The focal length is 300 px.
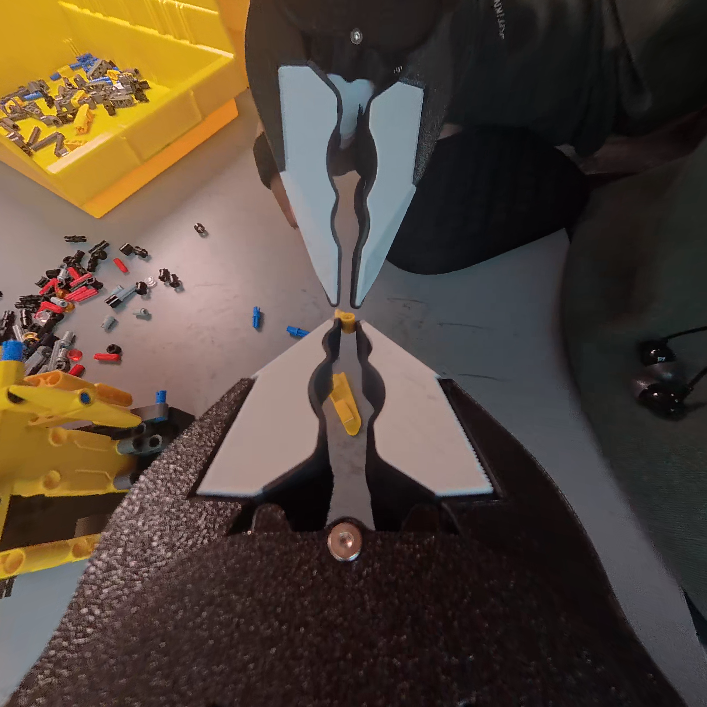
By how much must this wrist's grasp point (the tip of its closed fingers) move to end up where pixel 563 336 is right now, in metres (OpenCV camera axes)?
(0.142, 0.003, 0.048)

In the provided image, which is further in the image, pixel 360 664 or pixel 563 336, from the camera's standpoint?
pixel 563 336

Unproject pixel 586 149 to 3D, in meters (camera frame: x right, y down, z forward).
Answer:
(0.211, -0.185, 0.269)

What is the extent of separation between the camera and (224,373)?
0.20 m

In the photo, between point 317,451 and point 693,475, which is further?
point 693,475

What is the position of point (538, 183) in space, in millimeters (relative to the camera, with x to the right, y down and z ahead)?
(146, -135, 234)

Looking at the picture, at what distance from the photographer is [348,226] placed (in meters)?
0.25

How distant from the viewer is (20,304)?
0.742 ft

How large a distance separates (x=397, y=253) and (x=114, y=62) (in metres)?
0.47

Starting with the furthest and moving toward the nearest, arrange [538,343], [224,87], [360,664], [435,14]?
[224,87], [538,343], [435,14], [360,664]

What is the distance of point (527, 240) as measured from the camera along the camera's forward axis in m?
0.23

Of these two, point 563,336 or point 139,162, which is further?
point 139,162

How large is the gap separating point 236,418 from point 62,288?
25.1cm

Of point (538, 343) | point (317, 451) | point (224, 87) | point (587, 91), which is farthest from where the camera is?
point (224, 87)

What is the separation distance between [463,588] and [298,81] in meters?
0.18

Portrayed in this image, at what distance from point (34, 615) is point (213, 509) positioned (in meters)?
0.19

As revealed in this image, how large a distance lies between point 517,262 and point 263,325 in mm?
198

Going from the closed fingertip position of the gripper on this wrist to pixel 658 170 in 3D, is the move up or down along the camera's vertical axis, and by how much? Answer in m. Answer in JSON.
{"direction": "up", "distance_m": 0.122}

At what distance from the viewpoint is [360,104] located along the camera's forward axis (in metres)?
0.15

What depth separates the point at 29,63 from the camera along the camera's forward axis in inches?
13.89

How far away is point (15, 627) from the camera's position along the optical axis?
0.481 ft

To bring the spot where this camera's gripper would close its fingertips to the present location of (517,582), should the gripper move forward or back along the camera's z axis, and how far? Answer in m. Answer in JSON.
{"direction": "back", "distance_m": 0.106}

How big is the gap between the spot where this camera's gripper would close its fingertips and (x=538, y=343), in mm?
133

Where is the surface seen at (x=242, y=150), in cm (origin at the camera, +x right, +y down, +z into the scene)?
(-11.3, -20.7, 30.2)

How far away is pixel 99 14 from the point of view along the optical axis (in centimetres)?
33.0

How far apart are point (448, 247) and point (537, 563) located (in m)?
0.20

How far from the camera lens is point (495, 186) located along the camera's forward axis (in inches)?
9.28
